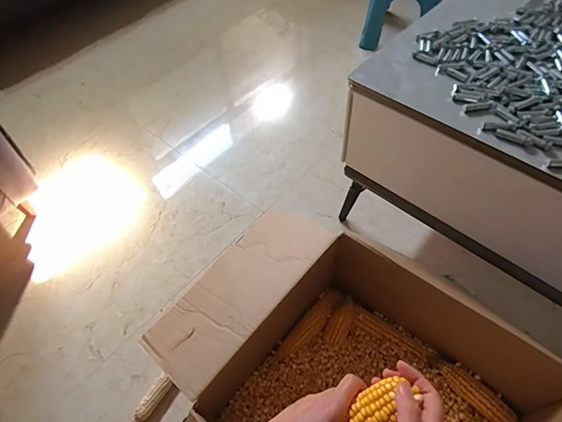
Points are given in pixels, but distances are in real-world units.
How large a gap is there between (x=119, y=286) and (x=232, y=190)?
16.42 inches

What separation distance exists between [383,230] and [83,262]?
840 mm

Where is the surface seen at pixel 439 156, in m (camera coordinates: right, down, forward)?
(0.276, -0.094, 0.679)

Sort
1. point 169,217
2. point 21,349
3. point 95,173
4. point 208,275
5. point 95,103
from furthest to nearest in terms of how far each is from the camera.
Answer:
point 95,103
point 95,173
point 169,217
point 21,349
point 208,275

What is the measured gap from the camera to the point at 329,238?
2.520 ft

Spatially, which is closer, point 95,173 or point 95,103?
point 95,173

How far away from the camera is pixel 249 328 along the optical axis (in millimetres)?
662

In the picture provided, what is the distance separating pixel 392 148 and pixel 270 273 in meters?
0.35

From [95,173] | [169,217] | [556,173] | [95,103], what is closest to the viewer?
[556,173]

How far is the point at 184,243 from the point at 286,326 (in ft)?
1.43

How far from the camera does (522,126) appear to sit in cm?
63.2

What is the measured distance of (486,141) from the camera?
0.64m

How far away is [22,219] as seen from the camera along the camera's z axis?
1183mm

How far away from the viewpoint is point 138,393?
90.0 cm

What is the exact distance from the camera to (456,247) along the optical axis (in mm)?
1035

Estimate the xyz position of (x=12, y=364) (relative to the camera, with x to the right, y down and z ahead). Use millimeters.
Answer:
(-638, 365, 930)

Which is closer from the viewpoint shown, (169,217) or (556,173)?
(556,173)

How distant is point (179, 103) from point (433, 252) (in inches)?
40.80

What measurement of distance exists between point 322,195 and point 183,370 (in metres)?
0.69

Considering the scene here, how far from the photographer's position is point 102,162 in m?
1.33

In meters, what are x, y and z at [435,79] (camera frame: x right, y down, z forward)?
(0.288, -0.245, 0.731)

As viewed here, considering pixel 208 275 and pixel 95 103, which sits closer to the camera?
pixel 208 275

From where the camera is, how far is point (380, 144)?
0.81 m
